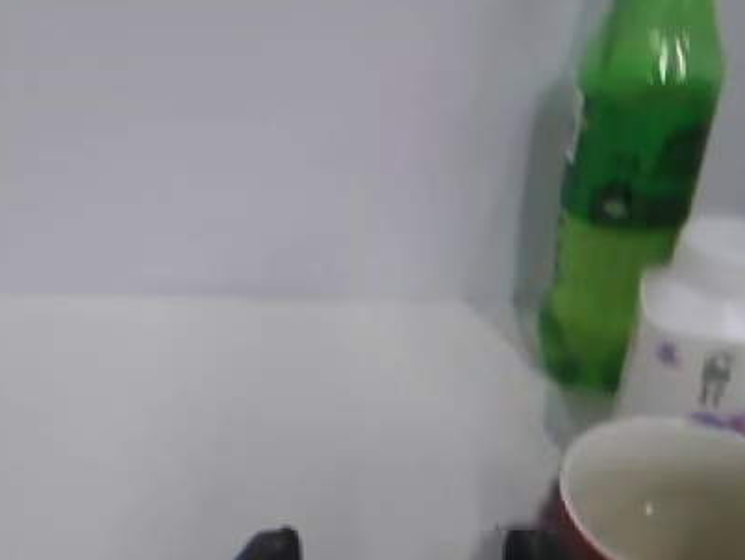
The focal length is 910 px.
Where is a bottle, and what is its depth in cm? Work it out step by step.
Location: (653, 67)
Edge pixels: (569, 144), (697, 177)
Apparent size = sqrt((697 - 569)**2 + (177 - 144)**2) = 132 px
True size ~ 5.7 cm
Depth = focal length * true size / apparent size = 910 * 5.7 / 132 = 39.3 cm
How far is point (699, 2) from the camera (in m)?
0.371
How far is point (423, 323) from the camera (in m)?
0.519
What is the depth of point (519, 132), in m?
0.481
